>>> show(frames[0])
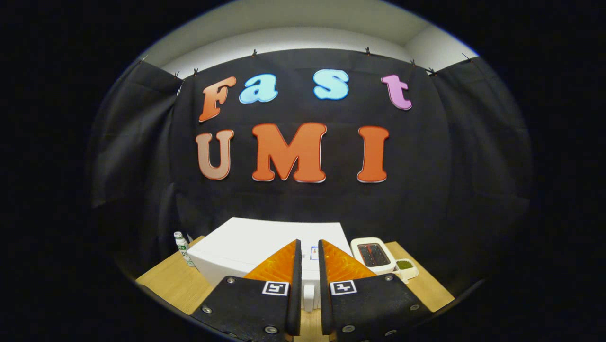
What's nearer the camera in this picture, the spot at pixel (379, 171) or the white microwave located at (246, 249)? The white microwave located at (246, 249).
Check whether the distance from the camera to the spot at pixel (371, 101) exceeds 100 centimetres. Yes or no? No.
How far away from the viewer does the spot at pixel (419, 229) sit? 66.2 centimetres.
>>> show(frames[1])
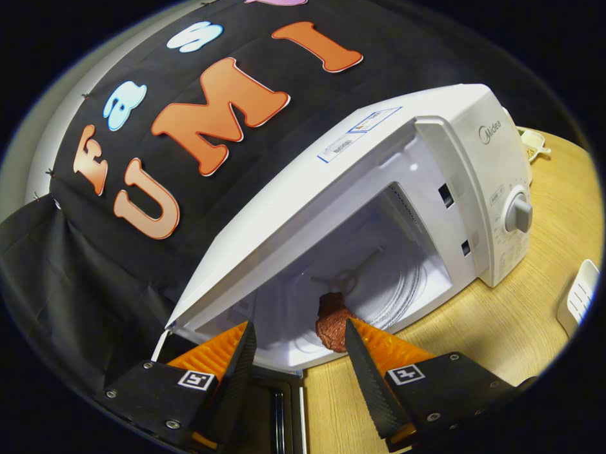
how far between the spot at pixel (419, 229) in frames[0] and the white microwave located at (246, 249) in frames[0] 86.3 centimetres.
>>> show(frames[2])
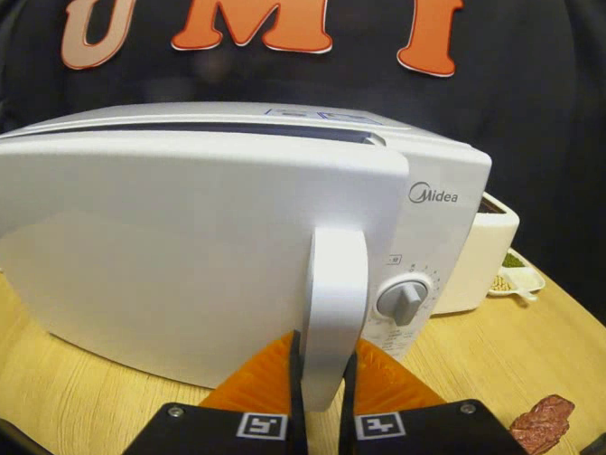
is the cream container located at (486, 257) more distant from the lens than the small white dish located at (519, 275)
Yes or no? No.
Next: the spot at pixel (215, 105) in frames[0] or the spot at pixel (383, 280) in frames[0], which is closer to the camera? The spot at pixel (383, 280) in frames[0].
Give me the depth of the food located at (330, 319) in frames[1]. 24.8 centimetres.
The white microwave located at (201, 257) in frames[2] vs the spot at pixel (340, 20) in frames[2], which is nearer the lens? The white microwave located at (201, 257) in frames[2].
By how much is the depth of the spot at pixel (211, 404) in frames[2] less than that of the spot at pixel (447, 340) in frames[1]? 9.5 centimetres.
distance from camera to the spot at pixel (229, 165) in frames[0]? 73.1 centimetres.
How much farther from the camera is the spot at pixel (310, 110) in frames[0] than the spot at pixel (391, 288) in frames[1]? 39.2 centimetres.
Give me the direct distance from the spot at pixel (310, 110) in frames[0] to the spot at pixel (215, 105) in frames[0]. 58.2 centimetres.
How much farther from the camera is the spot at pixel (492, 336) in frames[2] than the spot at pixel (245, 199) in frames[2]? 17.3 centimetres.
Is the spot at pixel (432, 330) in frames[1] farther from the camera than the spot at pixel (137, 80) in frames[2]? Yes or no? No.
